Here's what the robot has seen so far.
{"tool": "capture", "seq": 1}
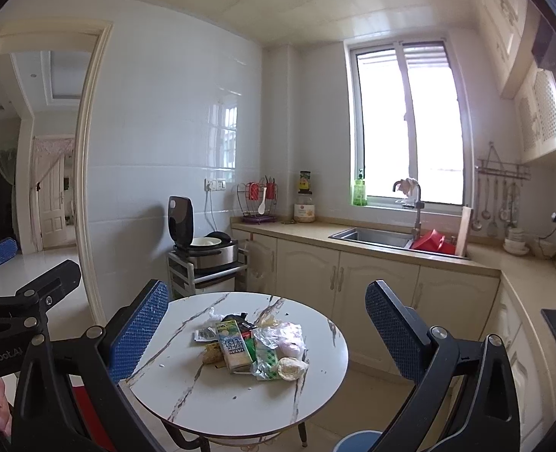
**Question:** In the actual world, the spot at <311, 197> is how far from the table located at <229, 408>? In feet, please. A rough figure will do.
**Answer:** 6 ft.

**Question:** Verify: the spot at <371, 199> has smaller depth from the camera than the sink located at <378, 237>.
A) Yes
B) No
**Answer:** B

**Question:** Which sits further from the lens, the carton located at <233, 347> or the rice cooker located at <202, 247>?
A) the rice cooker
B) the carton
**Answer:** A

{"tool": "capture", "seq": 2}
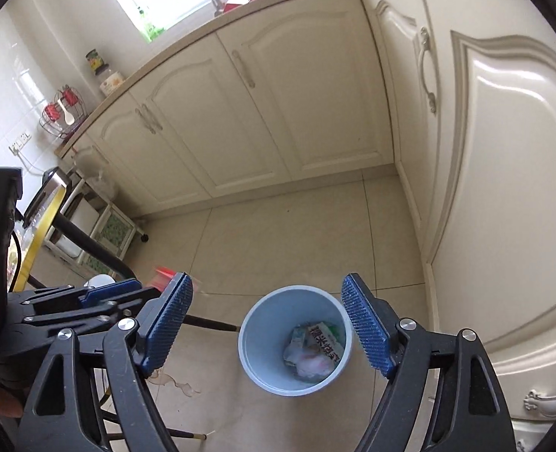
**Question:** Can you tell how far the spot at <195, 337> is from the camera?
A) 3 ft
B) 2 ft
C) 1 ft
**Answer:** A

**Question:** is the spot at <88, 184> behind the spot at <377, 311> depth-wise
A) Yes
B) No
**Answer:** A

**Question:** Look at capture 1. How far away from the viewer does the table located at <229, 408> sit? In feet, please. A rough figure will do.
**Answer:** 1 ft.

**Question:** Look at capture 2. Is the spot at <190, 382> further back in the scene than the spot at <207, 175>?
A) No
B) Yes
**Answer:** A

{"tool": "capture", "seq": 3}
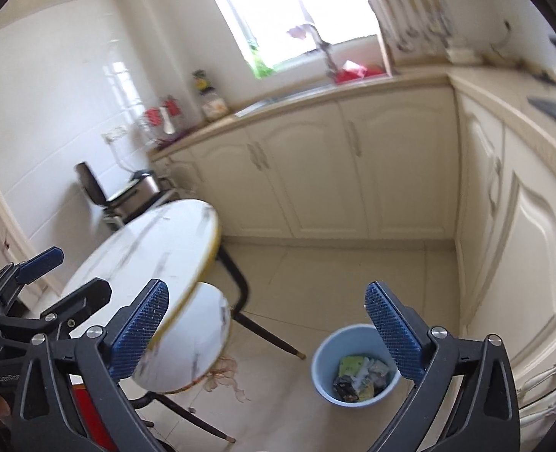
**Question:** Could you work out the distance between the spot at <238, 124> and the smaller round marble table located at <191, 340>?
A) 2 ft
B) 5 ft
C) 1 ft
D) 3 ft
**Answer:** D

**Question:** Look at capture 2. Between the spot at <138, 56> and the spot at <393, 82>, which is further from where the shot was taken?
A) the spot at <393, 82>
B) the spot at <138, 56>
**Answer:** B

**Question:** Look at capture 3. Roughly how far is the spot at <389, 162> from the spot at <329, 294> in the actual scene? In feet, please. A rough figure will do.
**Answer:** 2 ft.

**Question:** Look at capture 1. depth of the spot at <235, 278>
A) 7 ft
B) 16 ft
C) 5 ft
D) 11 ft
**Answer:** C

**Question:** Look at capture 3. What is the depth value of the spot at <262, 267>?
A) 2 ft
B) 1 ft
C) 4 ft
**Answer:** C

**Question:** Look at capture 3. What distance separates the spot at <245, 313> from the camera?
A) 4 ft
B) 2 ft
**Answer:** A

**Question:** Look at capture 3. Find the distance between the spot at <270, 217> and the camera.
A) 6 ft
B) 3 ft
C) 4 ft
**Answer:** C

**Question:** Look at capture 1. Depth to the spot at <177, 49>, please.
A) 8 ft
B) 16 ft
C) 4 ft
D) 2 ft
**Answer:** C

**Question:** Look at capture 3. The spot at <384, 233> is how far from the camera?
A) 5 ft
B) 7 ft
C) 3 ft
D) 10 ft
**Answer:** C

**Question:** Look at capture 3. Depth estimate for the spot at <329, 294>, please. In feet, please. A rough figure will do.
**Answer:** 3 ft.

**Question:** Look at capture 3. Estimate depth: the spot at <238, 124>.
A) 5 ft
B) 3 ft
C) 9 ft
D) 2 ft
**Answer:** B

